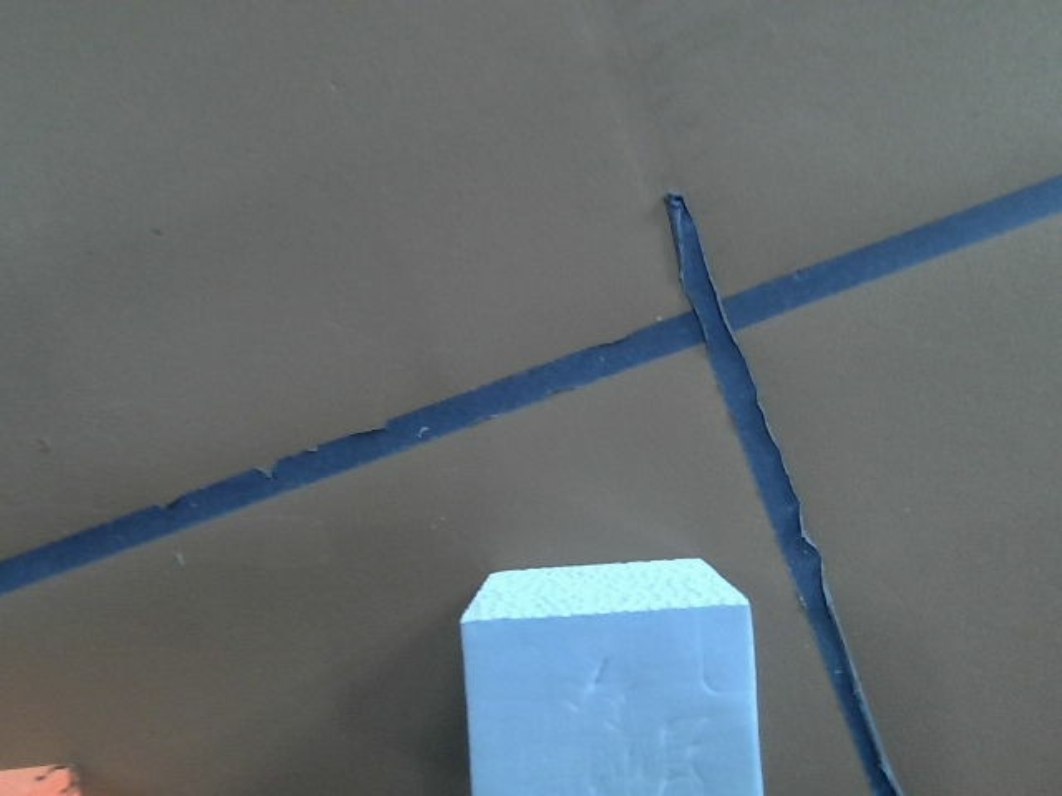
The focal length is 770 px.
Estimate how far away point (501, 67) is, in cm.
22.2
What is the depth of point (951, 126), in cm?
21.5
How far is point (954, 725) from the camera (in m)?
0.208
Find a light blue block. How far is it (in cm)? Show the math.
Location: (609, 672)
Endpoints: (467, 693), (754, 675)
Size in the image = √((754 − 467)² + (693 − 675)²) = 288 px
Actual size ≈ 5.7 cm
Distance from the camera = focal length × actual size ÷ size in the image = 770 × 5.7 ÷ 288 = 15.2 cm
